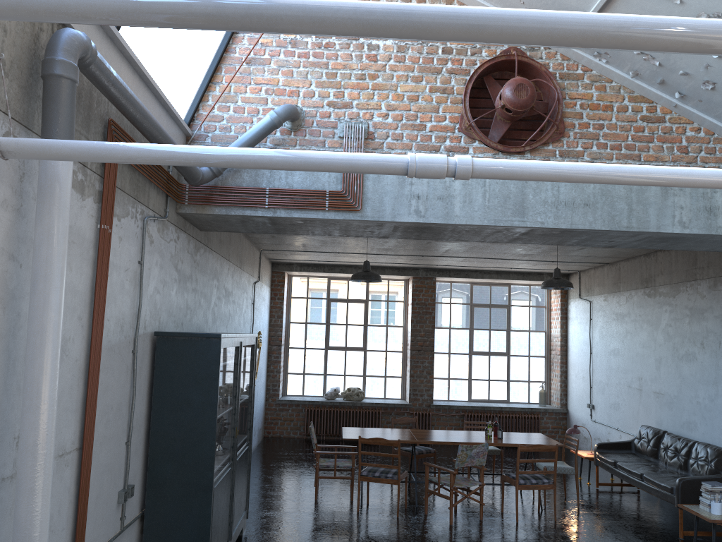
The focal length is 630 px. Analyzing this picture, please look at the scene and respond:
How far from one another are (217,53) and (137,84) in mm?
1681

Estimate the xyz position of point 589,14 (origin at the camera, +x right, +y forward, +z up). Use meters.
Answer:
(0.56, 1.55, 0.63)

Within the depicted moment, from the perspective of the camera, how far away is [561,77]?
249 inches

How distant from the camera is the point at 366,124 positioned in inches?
243

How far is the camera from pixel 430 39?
5.14ft

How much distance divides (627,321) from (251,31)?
36.6ft

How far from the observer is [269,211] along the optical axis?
19.6 ft

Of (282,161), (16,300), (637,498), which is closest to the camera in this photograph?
(282,161)

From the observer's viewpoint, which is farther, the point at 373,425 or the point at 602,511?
the point at 373,425

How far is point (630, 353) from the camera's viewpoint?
11.2 m

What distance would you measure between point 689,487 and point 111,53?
7787mm

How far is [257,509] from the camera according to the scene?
822cm

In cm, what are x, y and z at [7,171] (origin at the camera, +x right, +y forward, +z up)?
(-168, 298, 47)

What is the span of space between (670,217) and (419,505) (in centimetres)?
508

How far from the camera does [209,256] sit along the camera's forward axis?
756 centimetres

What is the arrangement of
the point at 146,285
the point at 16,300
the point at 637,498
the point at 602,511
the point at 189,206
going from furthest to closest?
1. the point at 637,498
2. the point at 602,511
3. the point at 189,206
4. the point at 146,285
5. the point at 16,300

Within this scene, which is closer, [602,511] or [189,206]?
[189,206]

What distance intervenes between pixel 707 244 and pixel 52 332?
6441 mm

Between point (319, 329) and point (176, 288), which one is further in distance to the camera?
point (319, 329)

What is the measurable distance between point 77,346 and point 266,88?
3.38 metres

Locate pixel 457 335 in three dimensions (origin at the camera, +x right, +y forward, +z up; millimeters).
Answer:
(2319, 15064, -1554)

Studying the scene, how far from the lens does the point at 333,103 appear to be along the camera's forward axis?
622 cm

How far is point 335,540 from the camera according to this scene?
710 cm
